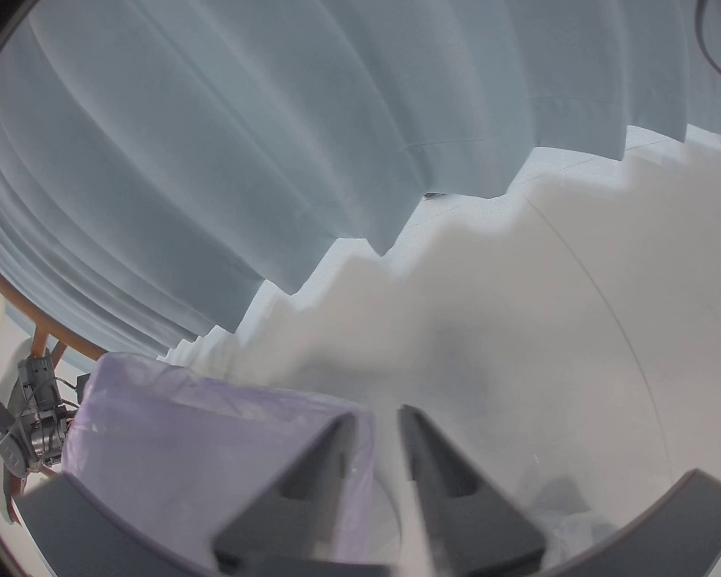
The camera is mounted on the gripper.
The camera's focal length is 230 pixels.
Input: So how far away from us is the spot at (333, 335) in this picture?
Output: 33.0 cm
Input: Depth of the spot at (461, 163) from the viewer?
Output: 25.2 cm
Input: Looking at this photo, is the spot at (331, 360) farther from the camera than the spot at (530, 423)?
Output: yep
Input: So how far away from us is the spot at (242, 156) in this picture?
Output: 28.1 cm
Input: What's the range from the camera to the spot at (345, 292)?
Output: 36.7 cm
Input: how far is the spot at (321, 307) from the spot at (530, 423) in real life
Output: 32.3 cm
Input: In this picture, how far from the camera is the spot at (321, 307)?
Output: 37.6 cm
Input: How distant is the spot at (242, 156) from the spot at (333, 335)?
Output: 29.2 cm
